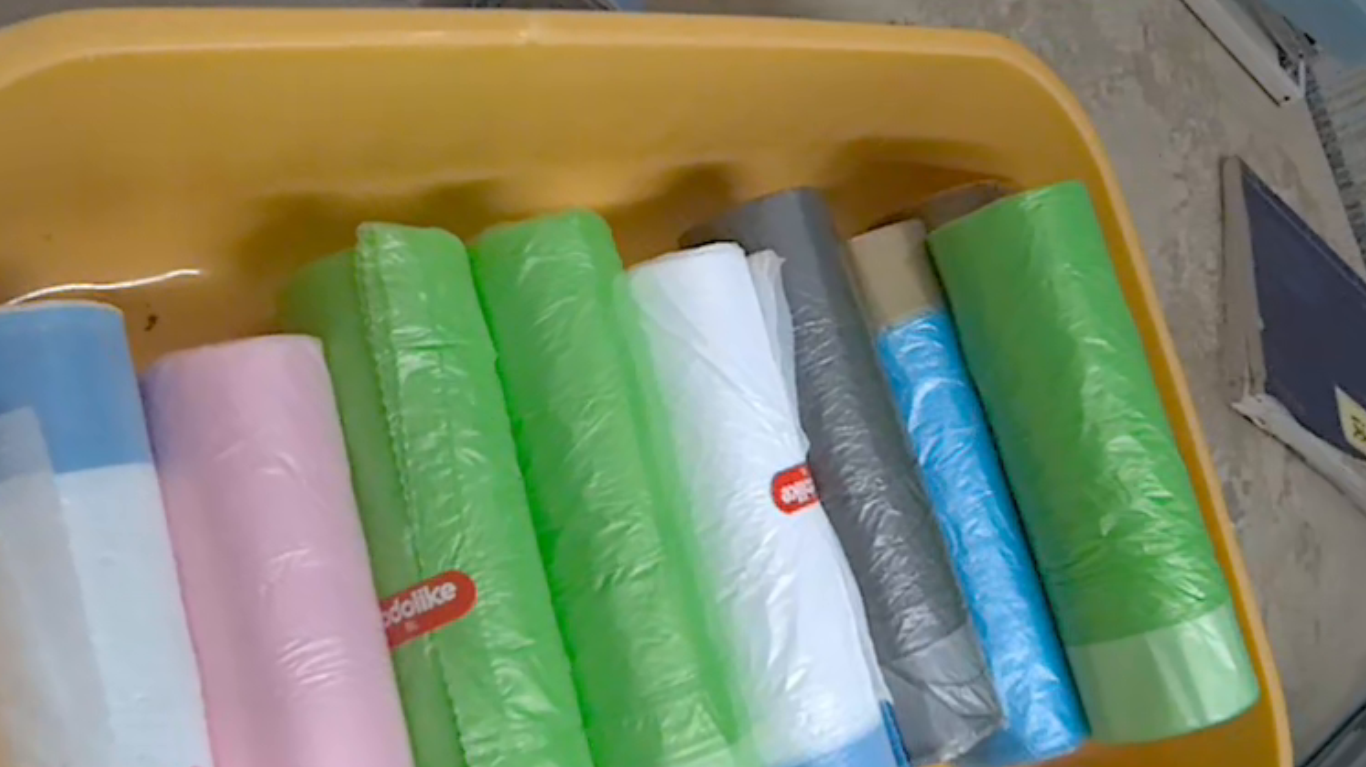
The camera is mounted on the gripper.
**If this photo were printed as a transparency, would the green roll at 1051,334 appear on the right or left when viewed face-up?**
Right

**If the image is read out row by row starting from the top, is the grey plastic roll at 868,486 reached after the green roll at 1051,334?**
Yes

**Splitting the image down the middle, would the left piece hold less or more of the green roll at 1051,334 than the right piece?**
Less

